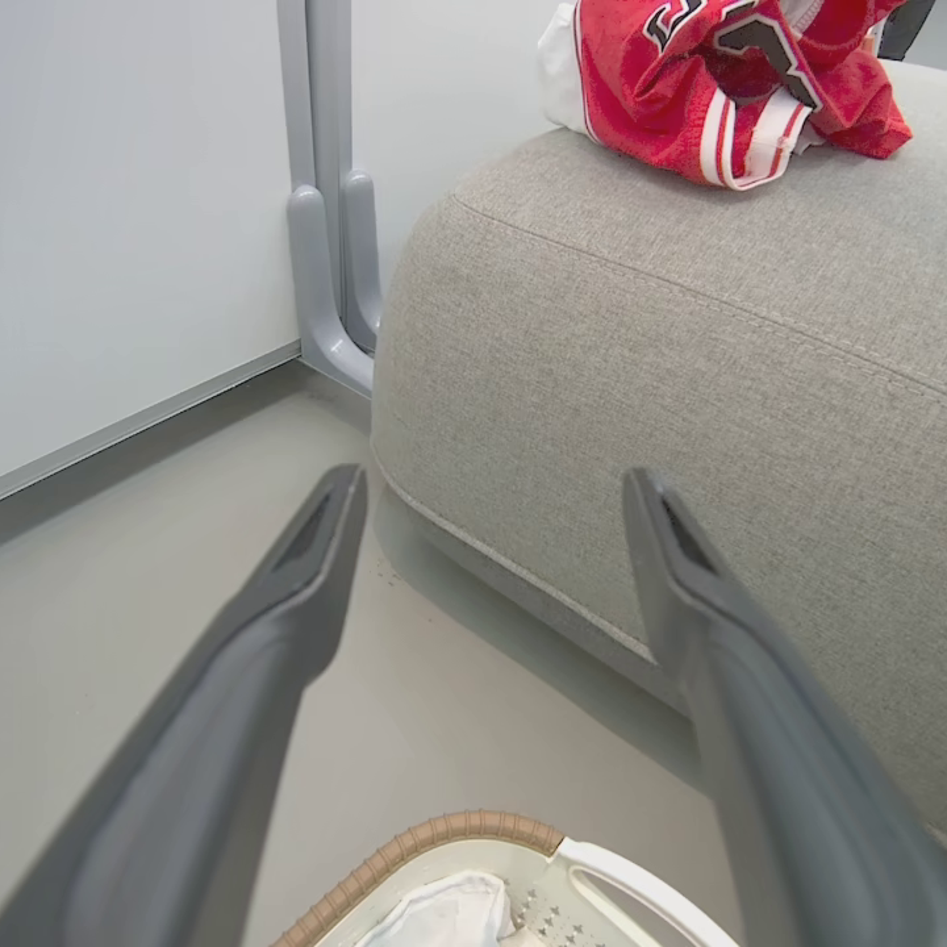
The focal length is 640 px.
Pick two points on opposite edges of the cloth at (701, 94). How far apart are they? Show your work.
Real span ≈ 21.7 cm
Endpoints: (543, 94), (892, 94)
Span in pixels = 892 - 543 = 349 px
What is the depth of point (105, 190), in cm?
46.5
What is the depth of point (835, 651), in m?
0.311
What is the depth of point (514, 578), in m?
0.448
